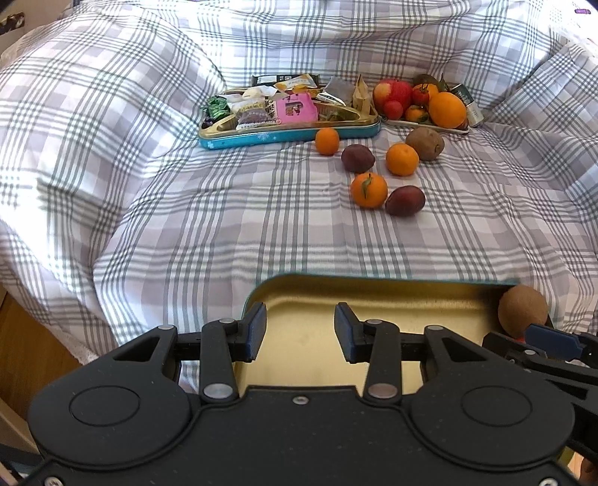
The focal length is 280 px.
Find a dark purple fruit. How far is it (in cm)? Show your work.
Position in the image: (358, 159)
Endpoints: (341, 158), (375, 158)
Size in pixels = 375 − 341 = 34 px
Physical size ≈ 4.3 cm
Distance from the camera = focal length × physical size ÷ size in pixels = 280 × 4.3 ÷ 34 = 35.4 cm
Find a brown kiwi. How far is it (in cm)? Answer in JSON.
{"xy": [522, 306], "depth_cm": 20.2}
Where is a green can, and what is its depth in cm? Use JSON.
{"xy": [474, 113], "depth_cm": 45.6}
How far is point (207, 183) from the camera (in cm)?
34.6
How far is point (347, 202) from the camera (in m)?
0.313
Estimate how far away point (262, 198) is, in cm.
32.4
